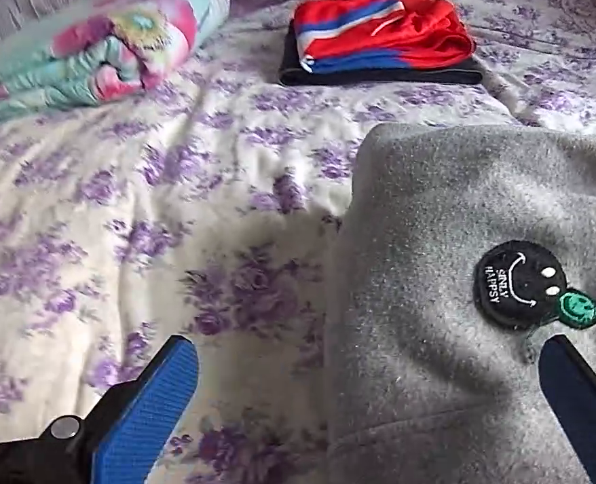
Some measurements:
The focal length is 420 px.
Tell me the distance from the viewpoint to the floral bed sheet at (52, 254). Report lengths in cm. Its depth is about 24.0 centimetres.
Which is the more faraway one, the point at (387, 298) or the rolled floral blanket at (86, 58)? The rolled floral blanket at (86, 58), it's more distant.
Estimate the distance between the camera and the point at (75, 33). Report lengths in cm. 42.9 centimetres from the camera.
